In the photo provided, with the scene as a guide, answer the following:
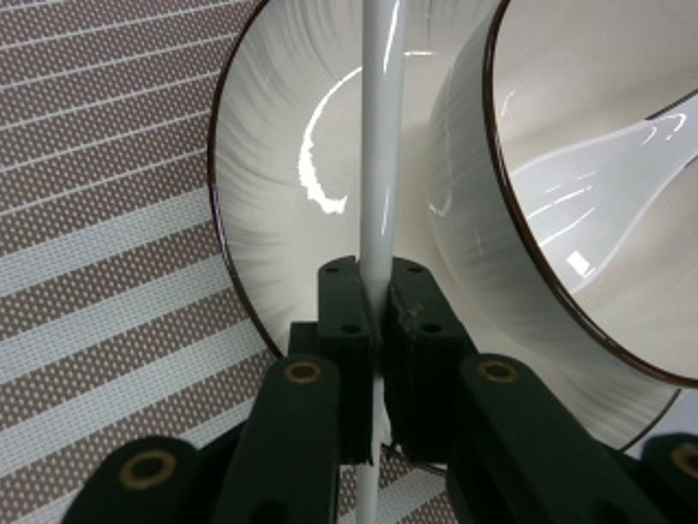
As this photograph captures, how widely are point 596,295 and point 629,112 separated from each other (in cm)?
6.2

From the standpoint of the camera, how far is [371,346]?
77 mm

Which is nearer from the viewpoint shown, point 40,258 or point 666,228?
point 40,258

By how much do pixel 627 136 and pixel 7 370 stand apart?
0.192 m

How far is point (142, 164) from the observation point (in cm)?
14.9

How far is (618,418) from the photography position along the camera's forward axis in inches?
6.05

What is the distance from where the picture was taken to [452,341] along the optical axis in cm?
7.6

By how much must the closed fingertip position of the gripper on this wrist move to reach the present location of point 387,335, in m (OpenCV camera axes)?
(0.001, 0.008, -0.021)

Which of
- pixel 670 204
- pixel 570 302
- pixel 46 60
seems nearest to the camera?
pixel 570 302

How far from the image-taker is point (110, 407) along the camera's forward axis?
0.430 ft

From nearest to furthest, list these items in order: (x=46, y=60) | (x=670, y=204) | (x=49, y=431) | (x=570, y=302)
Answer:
(x=570, y=302), (x=49, y=431), (x=46, y=60), (x=670, y=204)

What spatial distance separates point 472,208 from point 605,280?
0.289 ft

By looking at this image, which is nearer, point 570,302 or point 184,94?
point 570,302

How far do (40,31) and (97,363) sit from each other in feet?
0.356

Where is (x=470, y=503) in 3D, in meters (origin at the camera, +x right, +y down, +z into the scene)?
(0.018, 0.036, 0.070)

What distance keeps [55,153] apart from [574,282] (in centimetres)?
16.7

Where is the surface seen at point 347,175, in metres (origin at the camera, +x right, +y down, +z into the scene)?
(-0.001, -0.030, 0.165)

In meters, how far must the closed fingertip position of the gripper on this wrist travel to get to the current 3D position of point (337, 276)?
0.018

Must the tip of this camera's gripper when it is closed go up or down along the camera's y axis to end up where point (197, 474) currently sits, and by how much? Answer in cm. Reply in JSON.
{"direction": "down", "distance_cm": 1.8}

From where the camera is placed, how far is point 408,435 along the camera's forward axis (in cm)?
8.0

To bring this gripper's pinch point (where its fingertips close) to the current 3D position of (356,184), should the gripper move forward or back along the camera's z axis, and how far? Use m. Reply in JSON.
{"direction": "forward", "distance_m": 0.052}

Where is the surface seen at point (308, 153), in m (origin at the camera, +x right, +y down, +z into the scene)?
(-0.014, -0.037, 0.160)

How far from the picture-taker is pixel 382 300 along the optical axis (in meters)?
0.095

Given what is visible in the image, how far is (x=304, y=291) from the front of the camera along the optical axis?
146 mm

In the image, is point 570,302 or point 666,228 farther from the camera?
point 666,228

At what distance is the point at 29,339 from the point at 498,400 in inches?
4.99

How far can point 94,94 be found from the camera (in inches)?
5.86
